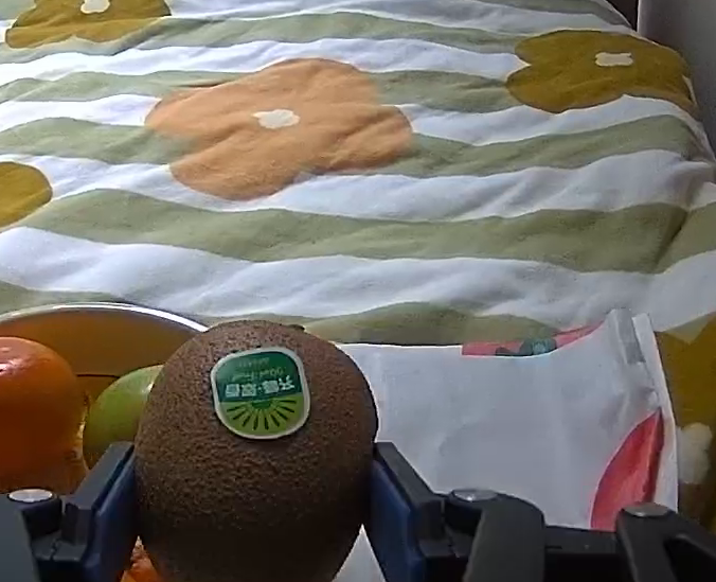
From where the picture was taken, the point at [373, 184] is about 763 millimetres away.
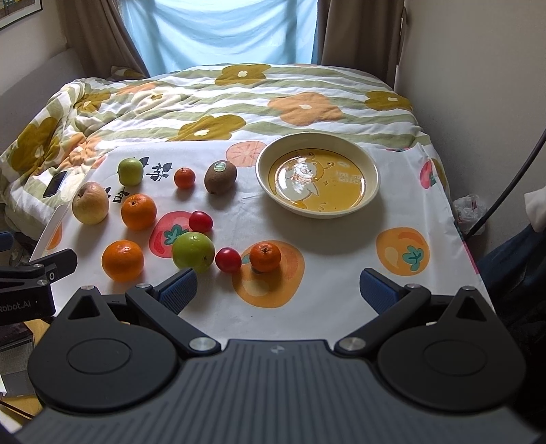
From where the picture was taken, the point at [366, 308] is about 283 millimetres away.
